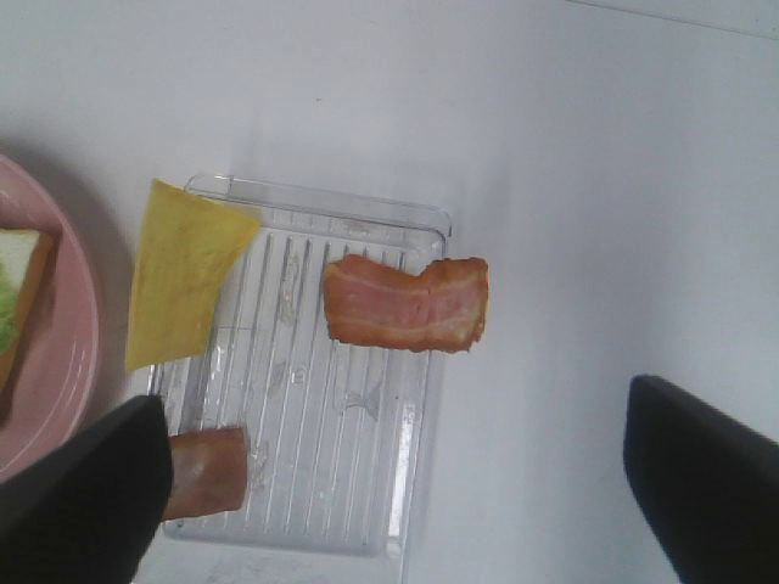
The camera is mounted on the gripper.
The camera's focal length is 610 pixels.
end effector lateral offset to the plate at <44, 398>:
left 175 mm
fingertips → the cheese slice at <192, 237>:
198 mm
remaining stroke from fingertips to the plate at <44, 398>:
176 mm
